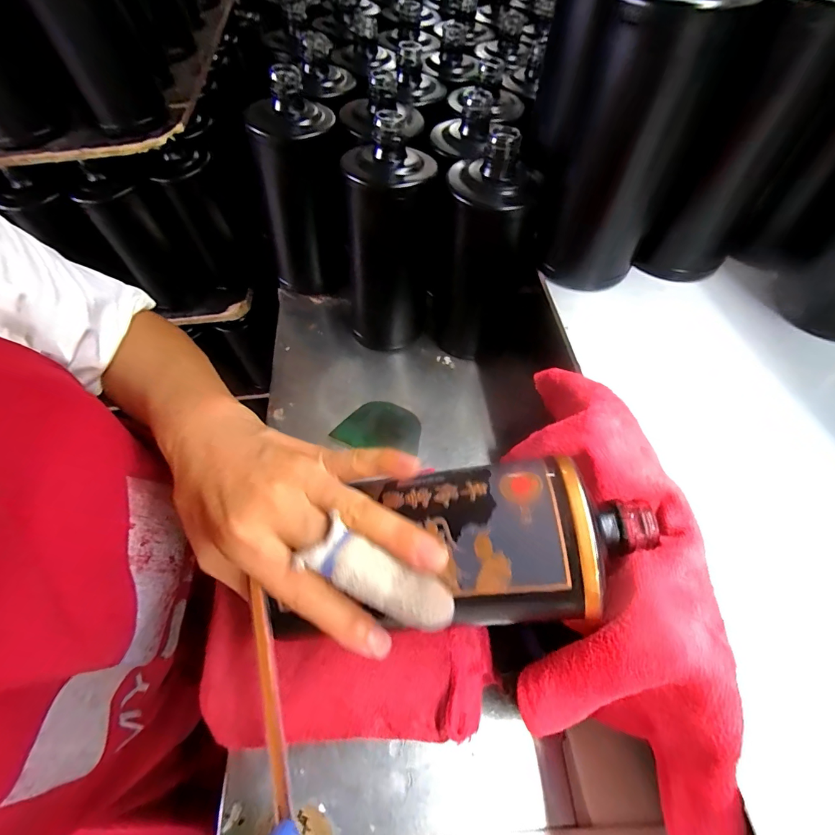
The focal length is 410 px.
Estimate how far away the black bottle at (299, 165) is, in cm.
42.2
